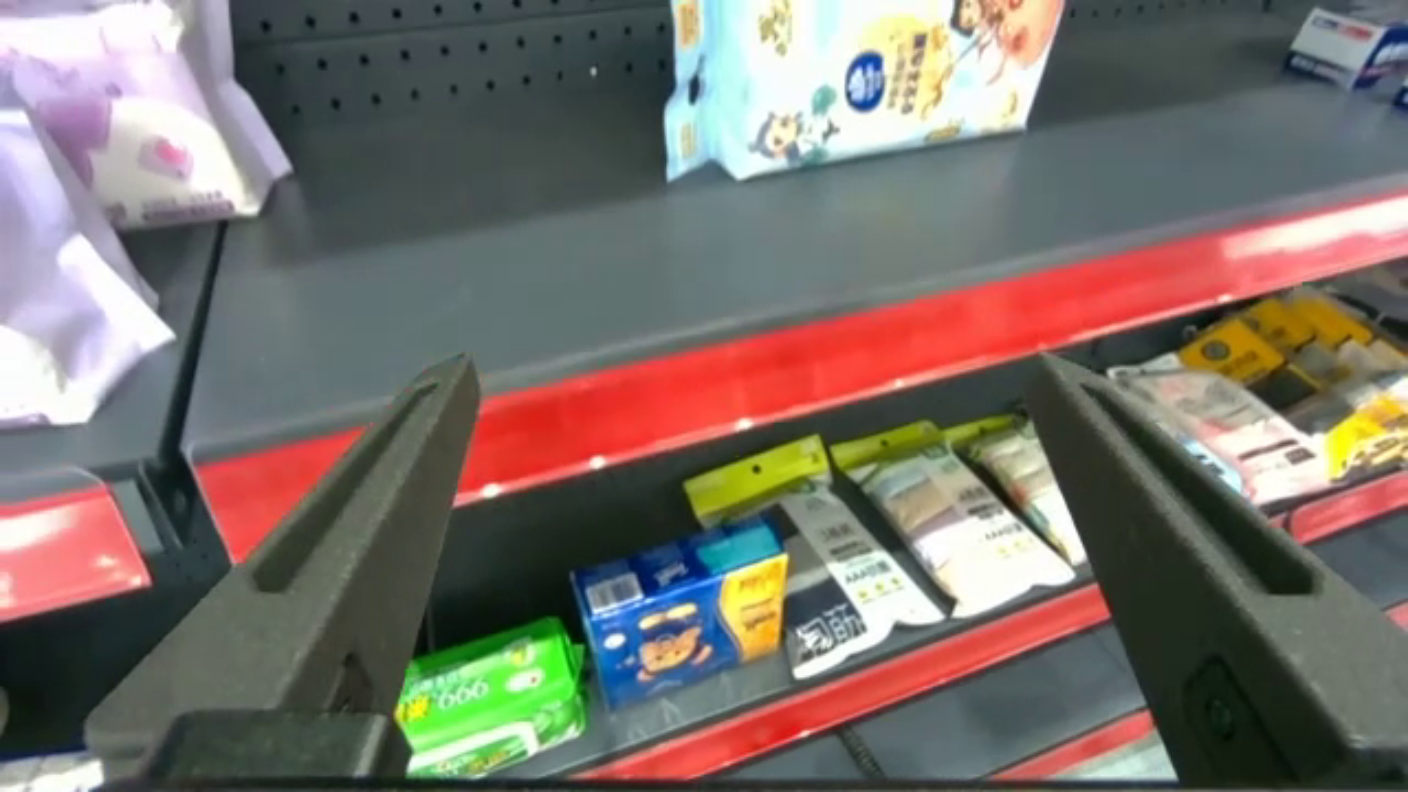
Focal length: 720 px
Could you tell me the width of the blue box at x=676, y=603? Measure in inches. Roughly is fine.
6 in
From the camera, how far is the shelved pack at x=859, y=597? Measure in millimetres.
646 mm
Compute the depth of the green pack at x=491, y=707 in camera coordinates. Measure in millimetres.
519 mm
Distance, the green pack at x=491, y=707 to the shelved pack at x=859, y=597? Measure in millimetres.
324 mm
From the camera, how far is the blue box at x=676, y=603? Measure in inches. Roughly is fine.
21 in
